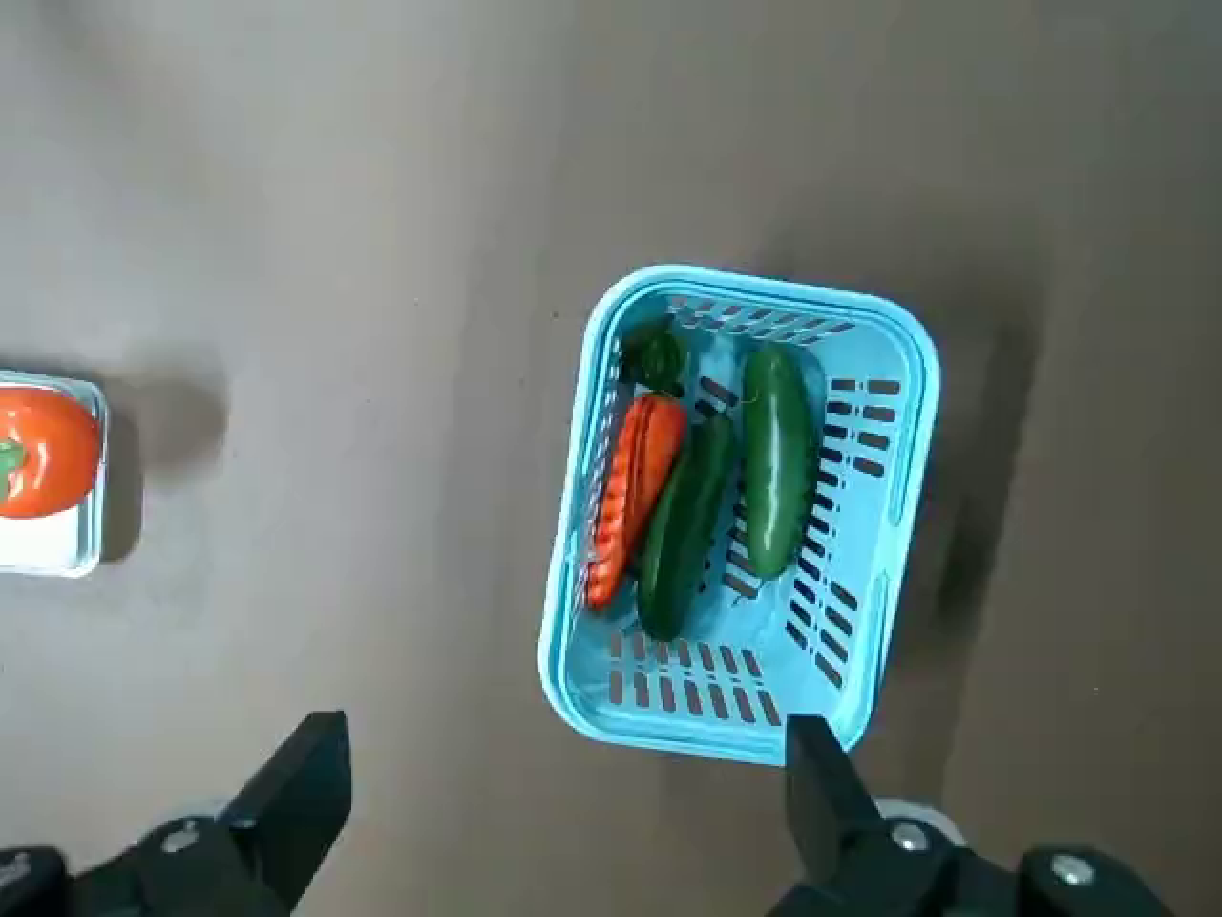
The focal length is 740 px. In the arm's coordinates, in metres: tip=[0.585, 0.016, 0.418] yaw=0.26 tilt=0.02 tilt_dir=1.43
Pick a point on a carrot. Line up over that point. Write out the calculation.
Carrot: pixel (655, 421)
Where the gripper would land: (597, 497)
Offset right in the image ~ 0.041 m
Offset up in the image ~ 0.048 m
Image right, in the arm's axes = (cos(yaw), sin(yaw)) = (cos(0.26), sin(0.26)) = (0.966, 0.257)
Image up, in the arm's axes = (-sin(yaw), cos(yaw)) = (-0.257, 0.966)
Move = offset right * image right + offset up * image up = 0.041 * (0.966, 0.257) + 0.048 * (-0.257, 0.966) = (0.027, 0.057) m
New position = tip + move = (0.585, 0.016) + (0.027, 0.057) = (0.612, 0.073) m
Distance to move = sqrt(0.027**2 + 0.057**2) = 0.063 m
Already lined up (within 0.02 m)? 0.063 >= 0.02, so no
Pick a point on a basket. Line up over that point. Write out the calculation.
Basket: pixel (791, 644)
Where the gripper would land: (597, 497)
Offset right in the image ~ 0.140 m
Offset up in the image ~ -0.117 m
Image right, in the arm's axes = (cos(yaw), sin(yaw)) = (cos(0.26), sin(0.26)) = (0.966, 0.257)
Image up, in the arm's axes = (-sin(yaw), cos(yaw)) = (-0.257, 0.966)
Move = offset right * image right + offset up * image up = 0.140 * (0.966, 0.257) + (-0.117) * (-0.257, 0.966) = (0.165, -0.077) m
New position = tip + move = (0.585, 0.016) + (0.165, -0.077) = (0.750, -0.061) m
Distance to move = sqrt(0.165**2 + (-0.077)**2) = 0.182 m
Already lined up (within 0.02 m)? 0.182 >= 0.02, so no
